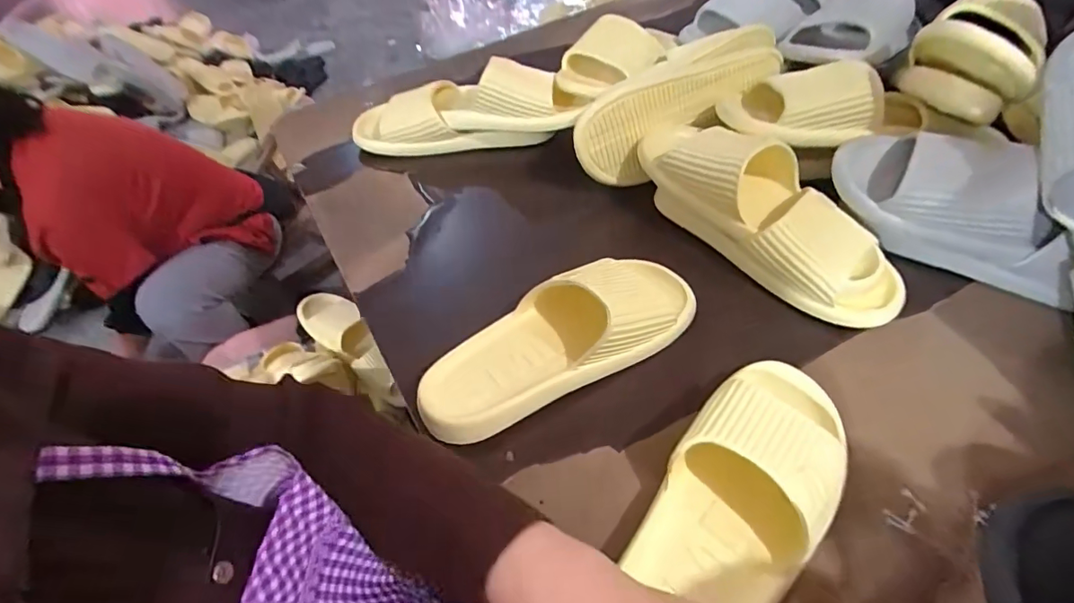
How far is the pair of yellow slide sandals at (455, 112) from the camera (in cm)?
62.0
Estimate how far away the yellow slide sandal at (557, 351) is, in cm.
42.6
